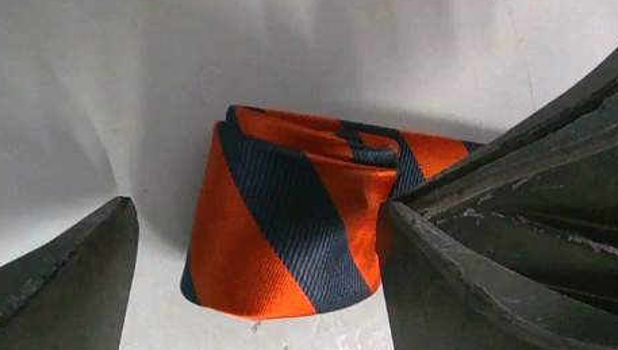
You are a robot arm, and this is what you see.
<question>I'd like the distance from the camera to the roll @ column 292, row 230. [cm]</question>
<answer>15.1 centimetres</answer>
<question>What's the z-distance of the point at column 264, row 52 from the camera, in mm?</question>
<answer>178 millimetres</answer>
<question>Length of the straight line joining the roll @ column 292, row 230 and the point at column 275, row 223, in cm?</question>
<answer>0.5 centimetres</answer>
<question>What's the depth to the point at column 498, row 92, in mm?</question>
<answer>247 millimetres</answer>
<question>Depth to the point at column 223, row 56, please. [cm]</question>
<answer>17.0 centimetres</answer>
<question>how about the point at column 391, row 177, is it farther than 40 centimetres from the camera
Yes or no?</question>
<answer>no</answer>
